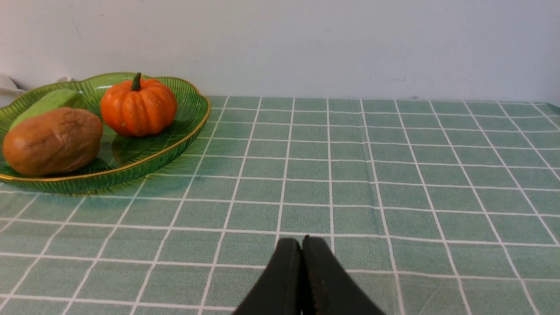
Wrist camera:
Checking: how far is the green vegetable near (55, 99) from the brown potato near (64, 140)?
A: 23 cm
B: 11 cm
B

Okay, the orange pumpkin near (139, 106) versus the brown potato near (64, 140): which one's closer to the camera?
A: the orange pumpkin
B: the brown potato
B

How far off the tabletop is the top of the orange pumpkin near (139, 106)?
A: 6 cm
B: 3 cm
A

